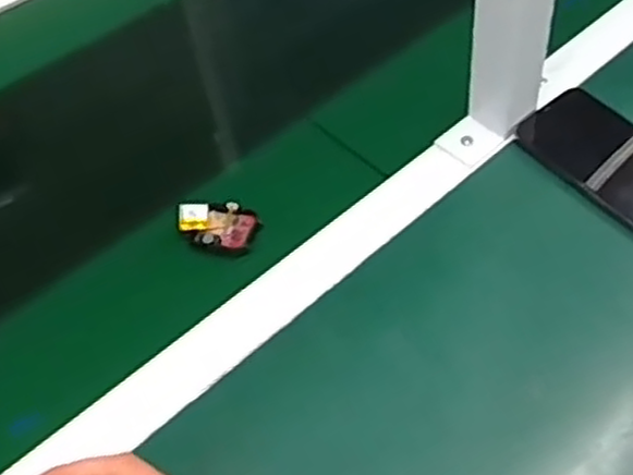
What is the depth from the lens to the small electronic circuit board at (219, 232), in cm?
55.7
